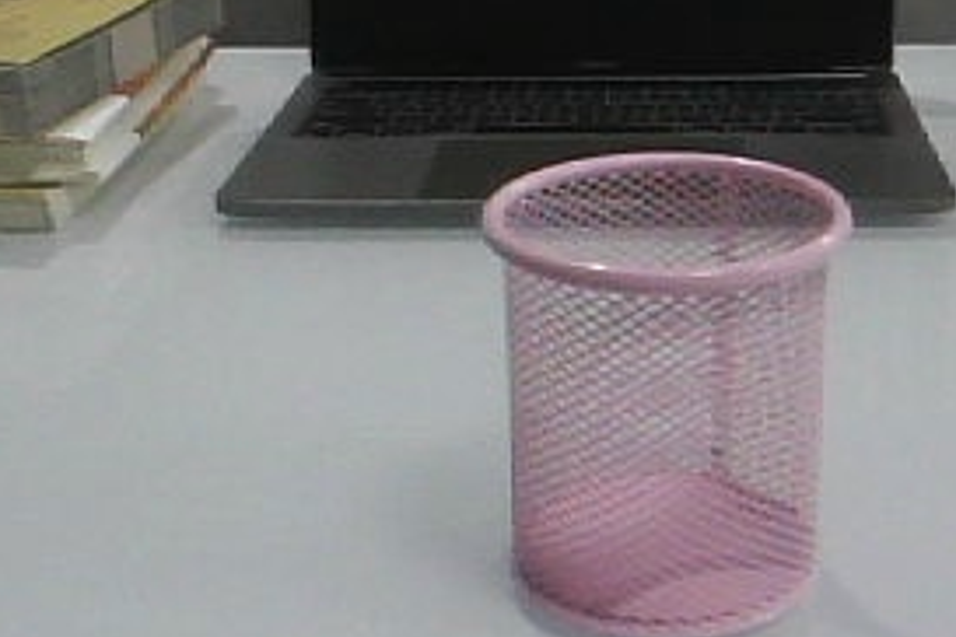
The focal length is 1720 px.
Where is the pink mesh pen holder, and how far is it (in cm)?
(670, 313), 38.5 cm
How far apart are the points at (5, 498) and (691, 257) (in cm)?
21.1
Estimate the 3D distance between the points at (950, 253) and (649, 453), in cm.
30.9
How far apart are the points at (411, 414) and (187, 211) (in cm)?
23.0
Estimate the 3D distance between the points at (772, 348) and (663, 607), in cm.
7.1
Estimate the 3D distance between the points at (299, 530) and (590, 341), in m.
0.130
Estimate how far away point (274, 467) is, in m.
0.514
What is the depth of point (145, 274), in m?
0.662
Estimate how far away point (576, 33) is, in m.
0.882
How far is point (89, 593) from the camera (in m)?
0.450
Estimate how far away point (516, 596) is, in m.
0.438
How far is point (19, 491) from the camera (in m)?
0.501
